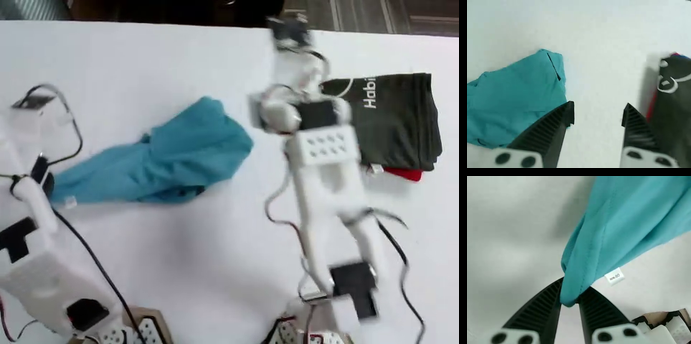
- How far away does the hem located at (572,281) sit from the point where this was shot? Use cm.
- 11 centimetres
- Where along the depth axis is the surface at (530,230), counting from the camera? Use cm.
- 16 centimetres
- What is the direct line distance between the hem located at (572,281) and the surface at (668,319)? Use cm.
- 22 centimetres
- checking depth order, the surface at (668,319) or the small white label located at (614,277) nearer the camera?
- the small white label located at (614,277)
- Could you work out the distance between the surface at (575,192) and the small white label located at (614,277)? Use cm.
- 11 centimetres
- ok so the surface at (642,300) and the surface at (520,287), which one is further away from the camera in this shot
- the surface at (642,300)
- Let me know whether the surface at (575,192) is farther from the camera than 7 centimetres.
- yep
